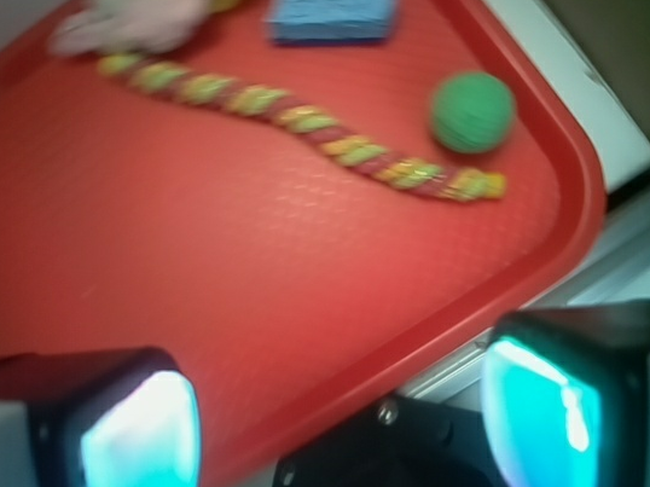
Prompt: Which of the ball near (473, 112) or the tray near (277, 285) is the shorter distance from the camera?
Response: Looks like the ball.

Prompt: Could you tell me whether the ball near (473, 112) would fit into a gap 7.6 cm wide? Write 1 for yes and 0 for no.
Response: 1

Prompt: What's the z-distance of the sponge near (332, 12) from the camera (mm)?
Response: Around 221 mm.

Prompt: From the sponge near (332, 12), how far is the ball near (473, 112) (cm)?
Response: Close to 10.1 cm.

